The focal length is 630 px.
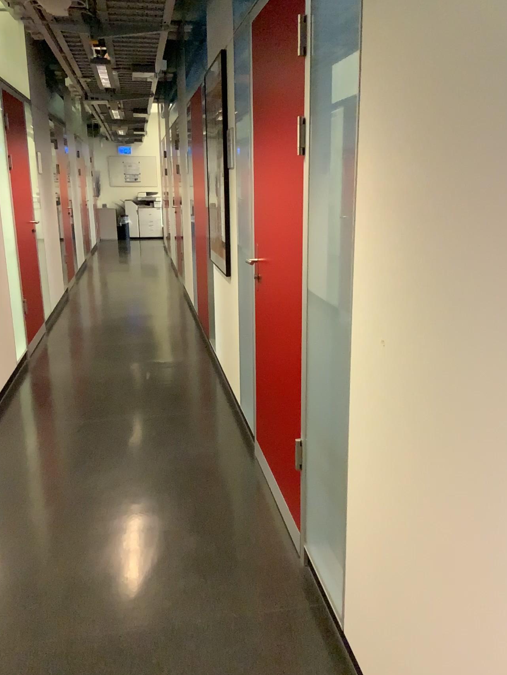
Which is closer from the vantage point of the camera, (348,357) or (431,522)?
(431,522)

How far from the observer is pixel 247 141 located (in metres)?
2.97

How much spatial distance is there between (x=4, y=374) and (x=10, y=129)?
1.85 meters

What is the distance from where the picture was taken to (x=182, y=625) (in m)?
2.08

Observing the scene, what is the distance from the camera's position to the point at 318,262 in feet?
6.71

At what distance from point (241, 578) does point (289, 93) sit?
1.81m

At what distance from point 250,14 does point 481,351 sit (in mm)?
2235

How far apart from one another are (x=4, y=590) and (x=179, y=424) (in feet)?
5.36

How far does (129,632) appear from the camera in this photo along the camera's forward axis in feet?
6.72

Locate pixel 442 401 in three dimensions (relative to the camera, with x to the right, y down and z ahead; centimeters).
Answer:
(36, 12, 119)

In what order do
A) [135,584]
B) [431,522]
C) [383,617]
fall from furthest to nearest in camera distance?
[135,584] > [383,617] > [431,522]

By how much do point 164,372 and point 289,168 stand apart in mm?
2682

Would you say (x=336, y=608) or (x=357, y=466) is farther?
(x=336, y=608)

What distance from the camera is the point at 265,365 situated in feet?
9.65

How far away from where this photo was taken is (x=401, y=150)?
1.32 meters

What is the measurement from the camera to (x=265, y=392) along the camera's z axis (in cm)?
296

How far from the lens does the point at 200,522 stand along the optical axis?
271 centimetres

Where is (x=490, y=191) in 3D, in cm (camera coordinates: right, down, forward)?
(37, -23, 99)

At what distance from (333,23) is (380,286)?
2.67 ft

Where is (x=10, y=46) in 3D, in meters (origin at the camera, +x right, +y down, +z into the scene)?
(-1.75, -2.10, 4.55)

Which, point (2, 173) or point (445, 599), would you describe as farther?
point (2, 173)

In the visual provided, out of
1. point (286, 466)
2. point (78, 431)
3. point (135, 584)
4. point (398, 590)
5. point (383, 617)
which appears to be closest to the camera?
point (398, 590)

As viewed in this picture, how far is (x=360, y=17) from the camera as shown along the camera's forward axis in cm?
152
